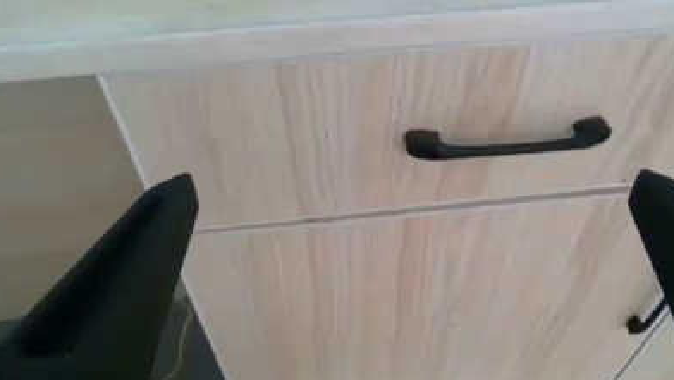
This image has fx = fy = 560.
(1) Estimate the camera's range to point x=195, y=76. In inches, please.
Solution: Looks like 11.8 in.
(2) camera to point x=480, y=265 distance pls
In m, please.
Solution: Approximately 0.436 m.
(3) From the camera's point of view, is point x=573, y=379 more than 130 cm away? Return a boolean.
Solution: false
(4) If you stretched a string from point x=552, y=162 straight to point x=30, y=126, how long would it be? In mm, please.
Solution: Approximately 798 mm.
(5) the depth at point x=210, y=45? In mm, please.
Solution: Somewhere near 285 mm.
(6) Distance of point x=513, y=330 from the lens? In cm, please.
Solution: Approximately 52.0 cm.
